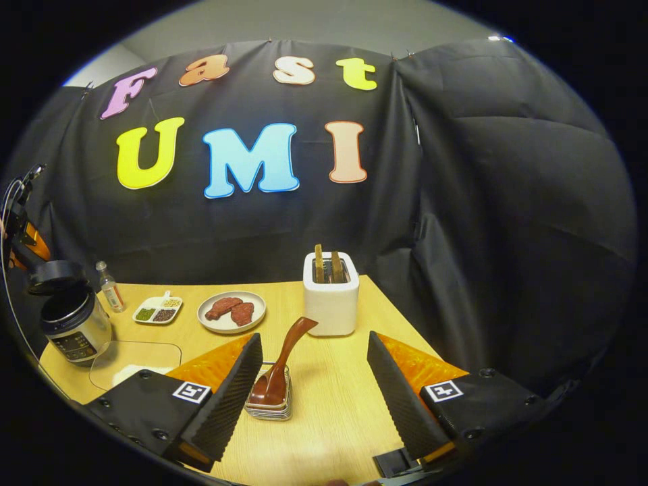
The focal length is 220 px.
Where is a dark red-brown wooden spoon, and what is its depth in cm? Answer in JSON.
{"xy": [293, 341], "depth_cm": 27.3}
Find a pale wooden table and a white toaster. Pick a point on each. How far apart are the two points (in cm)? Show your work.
Pale wooden table: pixel (341, 405), depth ≈ 26.0 cm
White toaster: pixel (331, 300), depth ≈ 42.2 cm
Offset in the image plane ≈ 16.9 cm
Depth offset = 42.2 − 26.0 = 16.2 cm
Straight-line distance = √(offset in the image plane² + depth offset²) = √(16.9² + 16.2²) = 23.4 cm
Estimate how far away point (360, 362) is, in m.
0.36
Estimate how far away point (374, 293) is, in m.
0.62
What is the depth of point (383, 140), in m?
0.82
